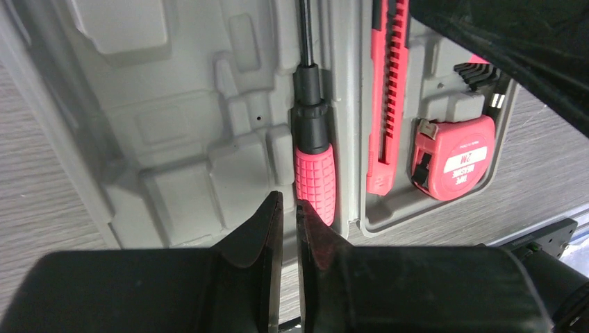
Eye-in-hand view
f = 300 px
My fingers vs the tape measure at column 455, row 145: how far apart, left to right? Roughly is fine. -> 0.11 meters right
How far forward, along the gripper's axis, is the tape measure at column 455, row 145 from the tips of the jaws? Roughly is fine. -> approx. 0.05 meters
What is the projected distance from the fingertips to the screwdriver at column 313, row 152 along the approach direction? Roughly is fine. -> approx. 0.02 meters
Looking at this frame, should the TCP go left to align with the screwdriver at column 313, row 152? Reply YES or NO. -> NO
